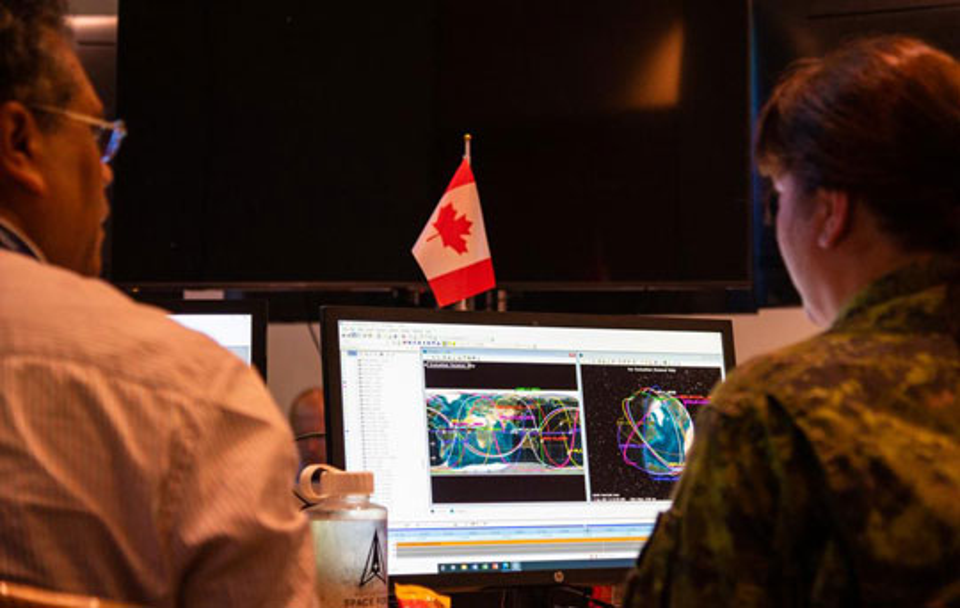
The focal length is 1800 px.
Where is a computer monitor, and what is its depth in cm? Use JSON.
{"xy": [518, 436], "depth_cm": 258.8}
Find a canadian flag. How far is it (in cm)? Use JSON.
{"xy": [456, 242], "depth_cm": 294.4}
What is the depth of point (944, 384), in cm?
182.9
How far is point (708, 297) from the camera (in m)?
3.706
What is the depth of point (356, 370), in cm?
250.9
